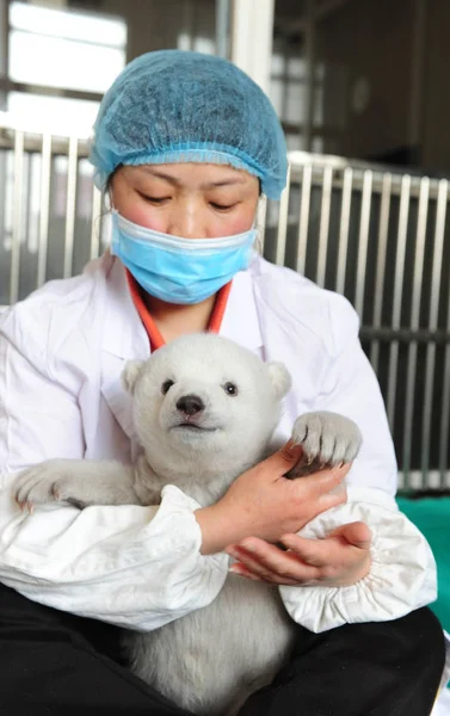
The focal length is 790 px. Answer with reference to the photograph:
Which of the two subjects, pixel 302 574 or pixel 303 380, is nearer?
pixel 302 574

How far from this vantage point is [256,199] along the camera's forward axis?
3.54 feet

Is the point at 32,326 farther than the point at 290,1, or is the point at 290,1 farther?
the point at 290,1

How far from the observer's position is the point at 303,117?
3.67 metres

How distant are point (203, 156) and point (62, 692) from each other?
0.63m

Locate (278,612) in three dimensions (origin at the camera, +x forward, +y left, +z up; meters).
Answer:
(0.90, -0.06, -0.29)

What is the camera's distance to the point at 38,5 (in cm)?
275

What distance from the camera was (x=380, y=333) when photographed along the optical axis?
6.89 feet

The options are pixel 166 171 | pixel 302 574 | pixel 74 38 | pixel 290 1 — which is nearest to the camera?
pixel 302 574

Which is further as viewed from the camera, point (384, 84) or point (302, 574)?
point (384, 84)

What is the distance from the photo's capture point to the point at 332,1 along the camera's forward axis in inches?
148

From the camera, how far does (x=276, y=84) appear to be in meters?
3.52

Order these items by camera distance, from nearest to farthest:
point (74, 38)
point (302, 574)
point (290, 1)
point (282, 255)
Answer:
point (302, 574), point (282, 255), point (74, 38), point (290, 1)

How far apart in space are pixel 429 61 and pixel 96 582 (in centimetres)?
323

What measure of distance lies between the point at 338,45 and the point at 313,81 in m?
0.27

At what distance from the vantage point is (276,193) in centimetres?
113

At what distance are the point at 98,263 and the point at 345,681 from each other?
676mm

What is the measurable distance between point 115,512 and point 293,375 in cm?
34

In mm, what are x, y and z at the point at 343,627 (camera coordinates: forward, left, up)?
(870, -130, -295)

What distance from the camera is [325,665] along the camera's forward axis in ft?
2.71

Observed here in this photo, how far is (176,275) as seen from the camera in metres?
1.00

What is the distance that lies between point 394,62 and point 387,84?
97 mm

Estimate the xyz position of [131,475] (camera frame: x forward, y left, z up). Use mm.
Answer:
(926, 109, -137)
